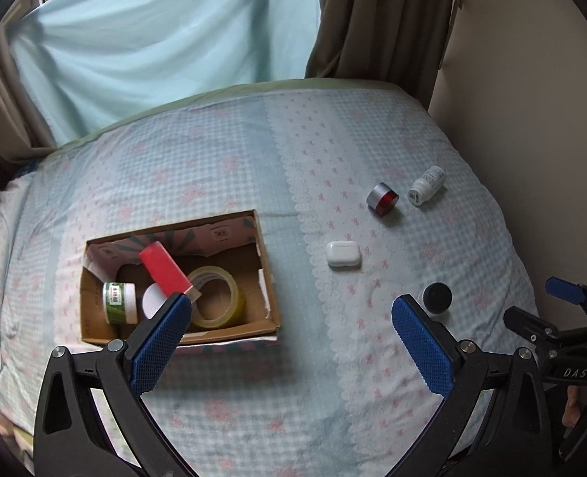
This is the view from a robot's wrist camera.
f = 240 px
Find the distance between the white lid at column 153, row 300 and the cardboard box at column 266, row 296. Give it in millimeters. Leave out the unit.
192
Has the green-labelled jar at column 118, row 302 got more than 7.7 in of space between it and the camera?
Yes.
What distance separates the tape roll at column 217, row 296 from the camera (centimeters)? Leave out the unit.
37.5
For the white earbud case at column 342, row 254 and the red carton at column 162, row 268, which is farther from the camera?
white earbud case
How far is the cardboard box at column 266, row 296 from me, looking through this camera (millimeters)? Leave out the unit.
294
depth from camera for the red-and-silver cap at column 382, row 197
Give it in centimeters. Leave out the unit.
41.1
